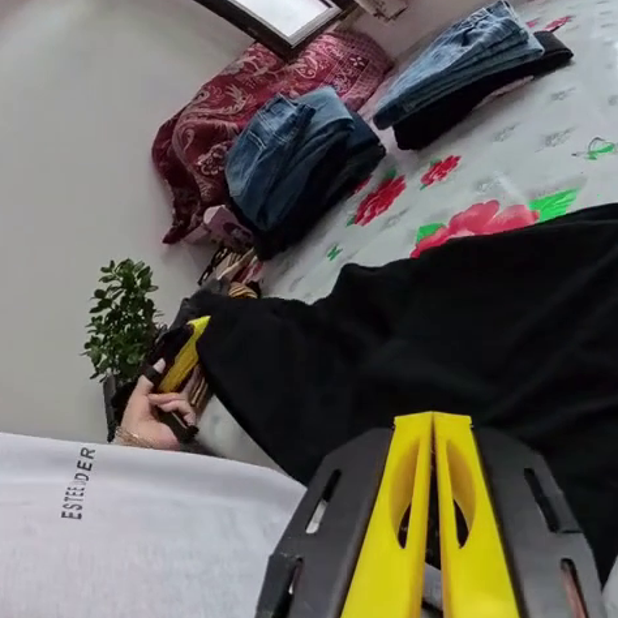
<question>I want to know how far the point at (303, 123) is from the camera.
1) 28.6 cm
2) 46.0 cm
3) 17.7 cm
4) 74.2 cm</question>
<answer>4</answer>
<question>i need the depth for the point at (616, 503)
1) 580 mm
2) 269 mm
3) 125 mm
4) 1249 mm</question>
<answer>3</answer>
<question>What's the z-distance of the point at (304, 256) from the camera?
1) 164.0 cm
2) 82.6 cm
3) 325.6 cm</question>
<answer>2</answer>
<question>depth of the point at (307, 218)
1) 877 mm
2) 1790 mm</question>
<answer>1</answer>
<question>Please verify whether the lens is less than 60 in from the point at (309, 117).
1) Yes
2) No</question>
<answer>1</answer>
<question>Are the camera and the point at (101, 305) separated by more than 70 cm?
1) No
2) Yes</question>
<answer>2</answer>
